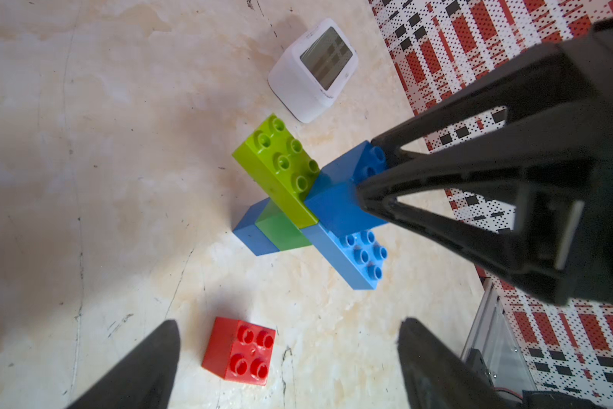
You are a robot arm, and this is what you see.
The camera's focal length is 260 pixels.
more distant of the white clock / the green brick seen at x=273, y=157 - The white clock.
the white clock est. width - 7 centimetres.
3D distance between the white clock seen at x=316, y=65 and the green brick seen at x=273, y=157 - 19 centimetres.
